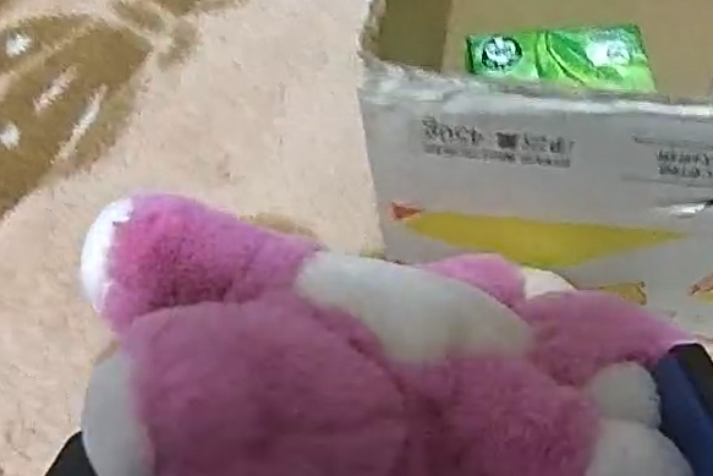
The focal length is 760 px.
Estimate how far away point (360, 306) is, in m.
0.092
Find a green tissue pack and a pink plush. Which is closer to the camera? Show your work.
Green tissue pack: pixel (596, 59), depth ≈ 21.1 cm
Pink plush: pixel (290, 395), depth ≈ 7.9 cm
Depths: 7.9 < 21.1
Closer to the camera: pink plush
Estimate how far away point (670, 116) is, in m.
0.111
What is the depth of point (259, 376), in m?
0.078
